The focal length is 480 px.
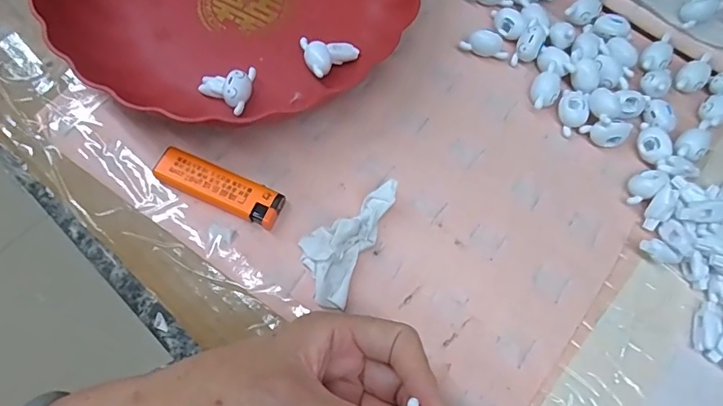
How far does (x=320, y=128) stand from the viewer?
1.062ft

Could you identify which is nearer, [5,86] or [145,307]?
[145,307]

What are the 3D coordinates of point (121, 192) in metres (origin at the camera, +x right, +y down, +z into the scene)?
(-0.151, -0.006, 0.304)

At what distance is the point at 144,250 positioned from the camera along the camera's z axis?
29.3 centimetres

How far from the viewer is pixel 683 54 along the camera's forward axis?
13.44 inches

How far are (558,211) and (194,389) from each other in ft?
0.769

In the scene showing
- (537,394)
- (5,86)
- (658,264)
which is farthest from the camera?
(5,86)

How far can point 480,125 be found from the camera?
0.328m

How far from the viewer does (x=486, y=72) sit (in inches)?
13.44

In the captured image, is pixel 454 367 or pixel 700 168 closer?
pixel 454 367

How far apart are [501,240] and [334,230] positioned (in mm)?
104

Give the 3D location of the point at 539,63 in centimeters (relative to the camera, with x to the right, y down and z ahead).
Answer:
(12.5, -9.8, 33.8)

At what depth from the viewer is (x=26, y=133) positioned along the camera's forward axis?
1.030 feet

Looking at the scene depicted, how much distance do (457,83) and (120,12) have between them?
0.787 ft

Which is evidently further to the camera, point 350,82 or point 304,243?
point 350,82

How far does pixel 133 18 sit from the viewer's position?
340mm

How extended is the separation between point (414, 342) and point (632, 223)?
0.173 metres

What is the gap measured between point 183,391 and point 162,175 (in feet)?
0.462

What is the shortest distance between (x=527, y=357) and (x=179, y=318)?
0.202 m

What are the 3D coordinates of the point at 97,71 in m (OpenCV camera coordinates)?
(-0.164, -0.082, 0.300)

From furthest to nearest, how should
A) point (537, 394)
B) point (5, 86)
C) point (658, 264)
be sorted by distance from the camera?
1. point (5, 86)
2. point (658, 264)
3. point (537, 394)

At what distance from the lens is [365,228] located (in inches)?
11.29

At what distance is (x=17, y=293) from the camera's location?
1160mm
